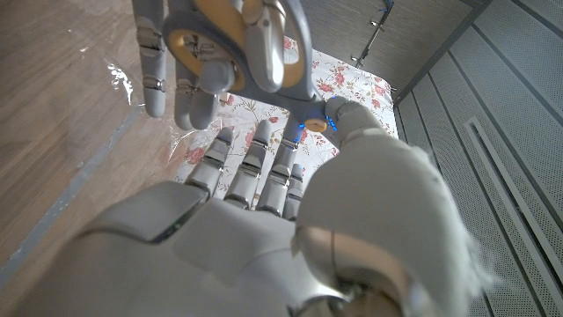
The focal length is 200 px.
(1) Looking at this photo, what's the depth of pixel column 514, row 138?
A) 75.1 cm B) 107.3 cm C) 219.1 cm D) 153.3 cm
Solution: B) 107.3 cm
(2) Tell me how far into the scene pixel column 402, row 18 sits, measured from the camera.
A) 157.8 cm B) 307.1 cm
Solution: A) 157.8 cm
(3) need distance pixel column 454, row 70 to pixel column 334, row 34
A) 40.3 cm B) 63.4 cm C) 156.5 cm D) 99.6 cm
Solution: D) 99.6 cm
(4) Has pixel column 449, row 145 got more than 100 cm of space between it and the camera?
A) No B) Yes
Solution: B) Yes
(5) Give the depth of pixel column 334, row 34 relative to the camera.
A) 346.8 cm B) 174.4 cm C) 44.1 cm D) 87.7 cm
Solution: B) 174.4 cm
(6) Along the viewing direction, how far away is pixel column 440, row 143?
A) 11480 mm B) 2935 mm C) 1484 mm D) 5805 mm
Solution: C) 1484 mm
